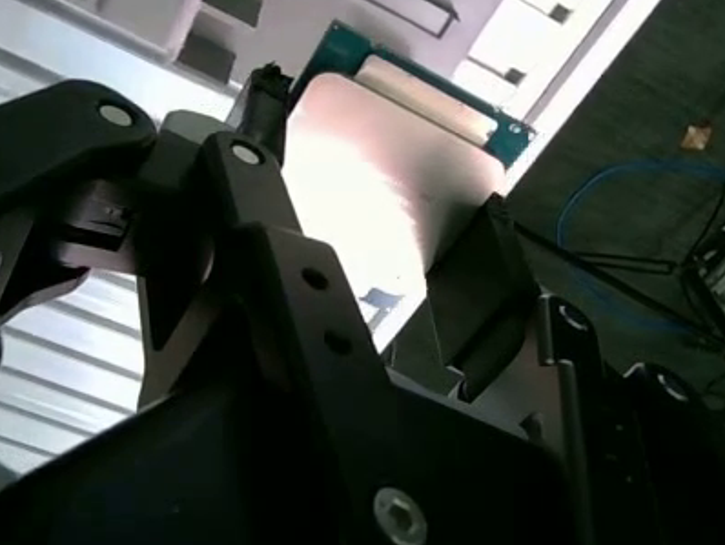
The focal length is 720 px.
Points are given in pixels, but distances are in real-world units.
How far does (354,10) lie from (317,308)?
0.305m

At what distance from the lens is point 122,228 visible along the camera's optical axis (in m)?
0.105

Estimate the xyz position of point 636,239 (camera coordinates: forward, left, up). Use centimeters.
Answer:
(149.1, -55.0, 6.8)

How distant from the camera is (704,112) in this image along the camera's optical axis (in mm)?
1316

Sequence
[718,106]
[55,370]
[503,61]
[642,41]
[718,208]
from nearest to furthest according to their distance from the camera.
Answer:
[503,61] < [55,370] < [642,41] < [718,106] < [718,208]

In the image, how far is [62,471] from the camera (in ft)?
0.202

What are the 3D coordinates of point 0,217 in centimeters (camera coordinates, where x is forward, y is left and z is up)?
(8.1, 4.2, 0.6)

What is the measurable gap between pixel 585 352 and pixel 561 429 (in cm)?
2.3

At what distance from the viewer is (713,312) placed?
51.61 inches

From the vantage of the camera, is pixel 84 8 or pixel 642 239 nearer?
pixel 84 8

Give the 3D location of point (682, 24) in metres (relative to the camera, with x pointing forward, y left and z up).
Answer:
(1.215, -0.535, 0.416)

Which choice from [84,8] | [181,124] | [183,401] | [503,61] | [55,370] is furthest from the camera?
[55,370]

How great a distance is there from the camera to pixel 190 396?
7.6 centimetres

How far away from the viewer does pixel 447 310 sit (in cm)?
14.6

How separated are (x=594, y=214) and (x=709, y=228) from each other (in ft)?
0.678

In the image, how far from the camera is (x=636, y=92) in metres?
1.289

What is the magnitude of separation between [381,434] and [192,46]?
12.42 inches

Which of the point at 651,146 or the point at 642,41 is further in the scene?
the point at 651,146

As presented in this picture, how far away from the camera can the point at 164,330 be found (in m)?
0.108

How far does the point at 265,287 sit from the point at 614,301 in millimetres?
1605

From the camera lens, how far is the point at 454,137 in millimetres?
144

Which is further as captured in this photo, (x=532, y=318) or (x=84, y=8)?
(x=84, y=8)
